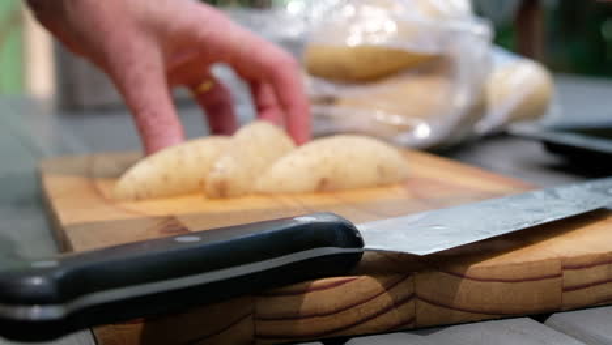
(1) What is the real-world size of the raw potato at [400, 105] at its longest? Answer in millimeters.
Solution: 110 mm.
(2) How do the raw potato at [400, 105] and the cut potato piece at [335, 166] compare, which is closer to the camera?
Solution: The cut potato piece.
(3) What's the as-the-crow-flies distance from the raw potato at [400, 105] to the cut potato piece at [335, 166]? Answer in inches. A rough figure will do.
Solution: 8 in.
